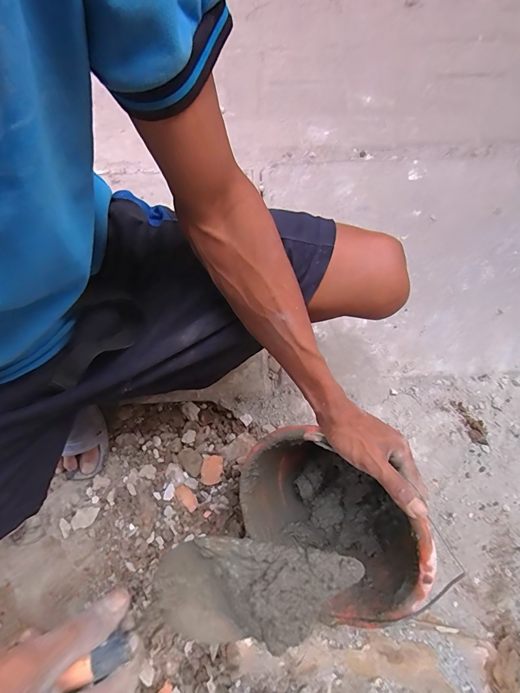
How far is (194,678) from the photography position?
1.702ft

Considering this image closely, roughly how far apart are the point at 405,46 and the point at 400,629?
4.572 ft

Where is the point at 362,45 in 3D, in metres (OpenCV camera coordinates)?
(0.298, -0.880, 1.057)

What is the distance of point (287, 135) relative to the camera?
0.914 metres

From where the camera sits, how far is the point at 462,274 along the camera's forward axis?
2.391ft

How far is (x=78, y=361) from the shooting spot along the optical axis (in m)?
0.378

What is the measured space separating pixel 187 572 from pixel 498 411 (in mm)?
624

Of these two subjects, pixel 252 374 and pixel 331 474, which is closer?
pixel 331 474

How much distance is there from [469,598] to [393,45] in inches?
53.18

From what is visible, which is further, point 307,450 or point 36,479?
point 307,450

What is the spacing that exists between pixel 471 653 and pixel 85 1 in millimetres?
756

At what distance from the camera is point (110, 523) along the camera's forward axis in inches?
23.40

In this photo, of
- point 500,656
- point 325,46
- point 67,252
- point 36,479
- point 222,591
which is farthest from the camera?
point 325,46

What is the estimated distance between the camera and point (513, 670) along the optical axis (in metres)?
0.481

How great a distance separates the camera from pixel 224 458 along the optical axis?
64.5cm

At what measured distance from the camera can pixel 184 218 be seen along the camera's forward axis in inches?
12.37

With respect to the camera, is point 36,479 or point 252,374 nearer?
point 36,479

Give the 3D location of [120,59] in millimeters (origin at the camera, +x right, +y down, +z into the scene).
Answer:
(-75, -154, 194)

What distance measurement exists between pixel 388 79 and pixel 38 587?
1407 millimetres

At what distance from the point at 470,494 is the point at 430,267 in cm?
43.0

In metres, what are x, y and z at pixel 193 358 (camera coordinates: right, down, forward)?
(-0.077, 0.014, 0.419)

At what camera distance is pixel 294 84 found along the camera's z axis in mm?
961

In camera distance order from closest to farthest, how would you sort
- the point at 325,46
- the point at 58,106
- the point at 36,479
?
the point at 58,106
the point at 36,479
the point at 325,46
